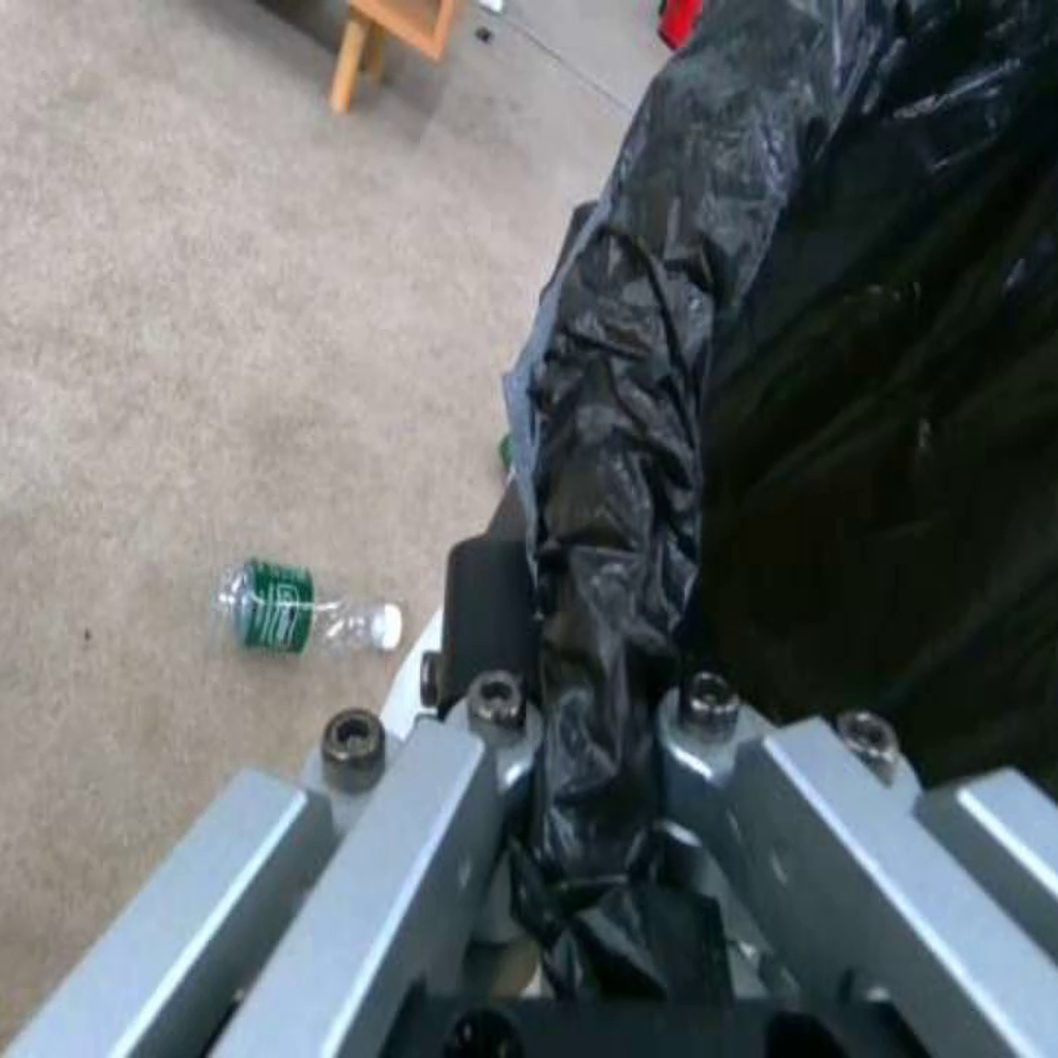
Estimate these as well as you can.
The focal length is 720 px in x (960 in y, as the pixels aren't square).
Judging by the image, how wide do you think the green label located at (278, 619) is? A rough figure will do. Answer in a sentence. Side to side, the width of the green label located at (278, 619) is about 52 millimeters.
